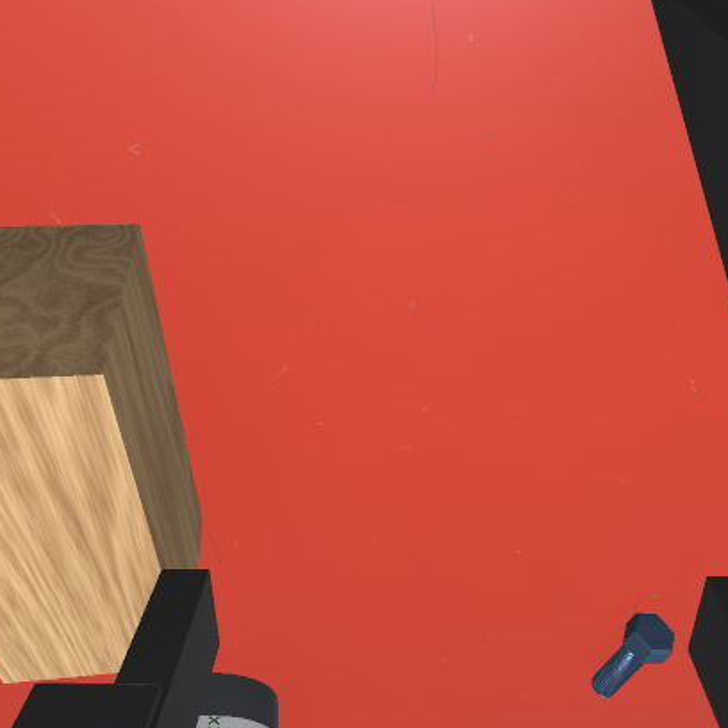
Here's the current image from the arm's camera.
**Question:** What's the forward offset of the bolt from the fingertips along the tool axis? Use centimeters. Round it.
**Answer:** 9

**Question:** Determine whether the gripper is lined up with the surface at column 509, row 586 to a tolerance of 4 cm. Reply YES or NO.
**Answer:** NO

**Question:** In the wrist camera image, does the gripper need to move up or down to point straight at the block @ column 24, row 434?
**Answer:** up

